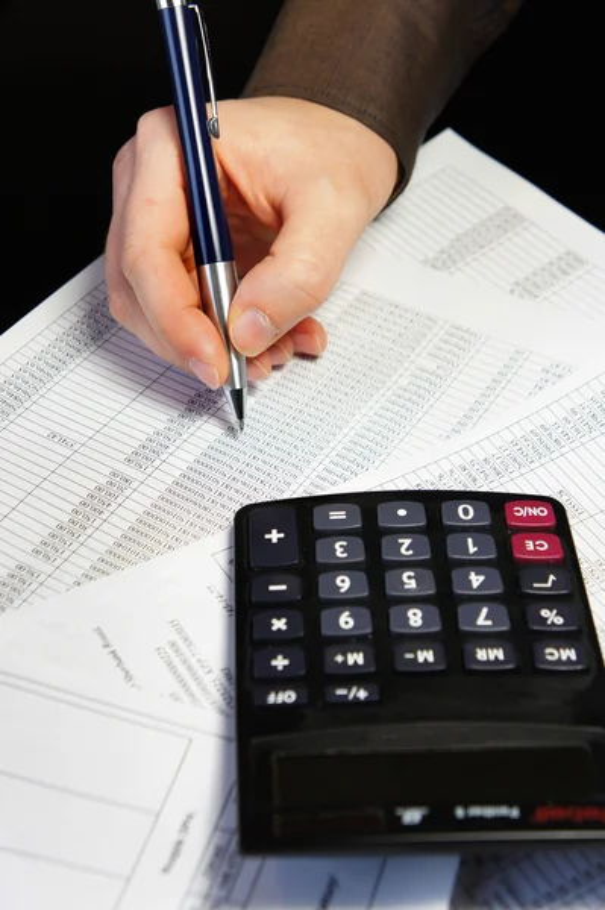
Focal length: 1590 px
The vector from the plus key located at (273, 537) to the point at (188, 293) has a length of 0.092 m.
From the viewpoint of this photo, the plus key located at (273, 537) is 0.459 m away.
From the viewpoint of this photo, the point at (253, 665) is 0.431 m away.
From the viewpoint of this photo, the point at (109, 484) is 0.498 m away.
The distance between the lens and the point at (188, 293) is 0.504 m.
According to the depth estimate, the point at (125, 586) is 0.465 m from the camera.
